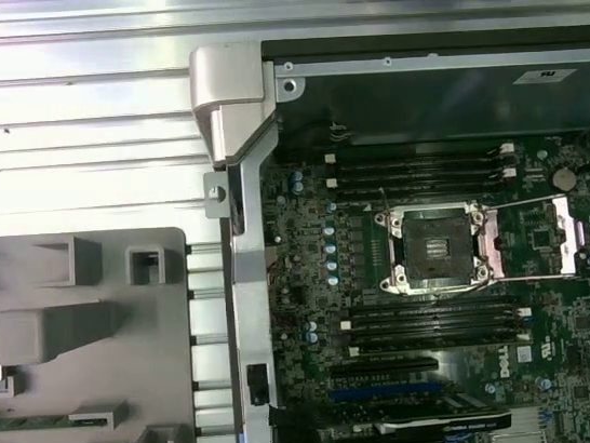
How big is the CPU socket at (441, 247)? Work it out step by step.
Actual size: about 8.0 cm
Edges: (389, 252), (485, 244)
Size in pixels = sqrt((485 - 389)^2 + (252 - 244)^2) = 96 px
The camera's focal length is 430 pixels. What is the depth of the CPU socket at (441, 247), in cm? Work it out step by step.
Distance = focal length * actual size / size in pixels = 430 * 8.0 / 96 = 35.8 cm
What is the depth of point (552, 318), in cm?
36.2
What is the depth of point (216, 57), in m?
0.211
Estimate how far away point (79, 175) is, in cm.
37.6
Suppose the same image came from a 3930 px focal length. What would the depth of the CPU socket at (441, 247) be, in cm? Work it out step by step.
Distance = focal length * actual size / size in pixels = 3930 * 8.0 / 96 = 327.5 cm
